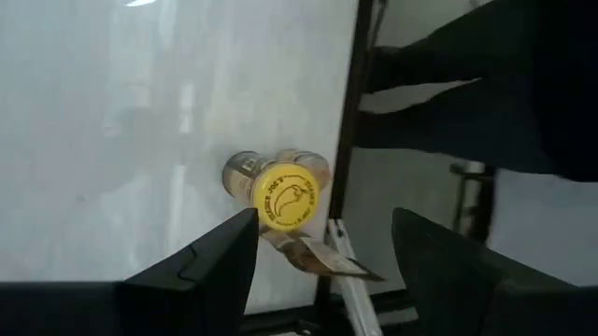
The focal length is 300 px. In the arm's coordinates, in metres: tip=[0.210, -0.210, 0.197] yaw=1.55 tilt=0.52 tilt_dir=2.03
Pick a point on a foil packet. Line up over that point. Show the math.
Foil packet: at (313, 257)
Where the gripper would land: (214, 167)
Gap right in the picture ≈ 0.060 m
Gap up in the picture ≈ -0.069 m
Picture right, in the arm's axes = (cos(yaw), sin(yaw)) = (cos(1.55), sin(1.55)) = (0.021, 1.000)
Picture up, in the arm's axes = (-sin(yaw), cos(yaw)) = (-1.000, 0.021)
Move = gap right × picture right + gap up × picture up = 0.060 × (0.021, 1.000) + (-0.069) × (-1.000, 0.021) = (0.070, 0.059) m
New position = tip + move = (0.210, -0.210) + (0.070, 0.059) = (0.280, -0.151) m
Distance to move = √(0.070² + 0.059²) = 0.092 m
Already lined up (within 0.02 m)? 0.092 ≥ 0.02, so no
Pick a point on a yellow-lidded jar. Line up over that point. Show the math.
Yellow-lidded jar: at (285, 197)
Where the gripper would land: (214, 167)
Gap right in the picture ≈ 0.034 m
Gap up in the picture ≈ -0.015 m
Picture right, in the arm's axes = (cos(yaw), sin(yaw)) = (cos(1.55), sin(1.55)) = (0.021, 1.000)
Picture up, in the arm's axes = (-sin(yaw), cos(yaw)) = (-1.000, 0.021)
Move = gap right × picture right + gap up × picture up = 0.034 × (0.021, 1.000) + (-0.015) × (-1.000, 0.021) = (0.016, 0.034) m
New position = tip + move = (0.210, -0.210) + (0.016, 0.034) = (0.226, -0.176) m
Distance to move = √(0.016² + 0.034²) = 0.038 m
Already lined up (within 0.02 m)? 0.038 ≥ 0.02, so no
